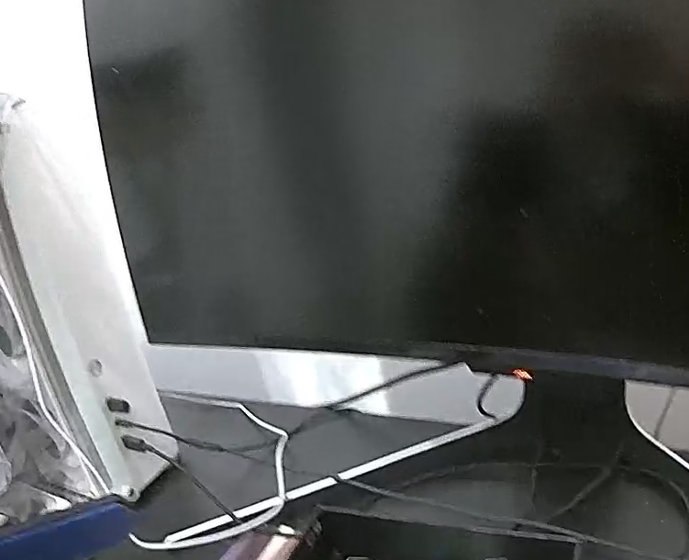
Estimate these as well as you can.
The camera's distance to the spot at (588, 511) comes out to 38.9 cm.
The Euclidean distance from the spot at (588, 511) to the spot at (310, 113) measures 35.7 cm.
The spot at (334, 532) appears at a camera distance of 35.4 cm.
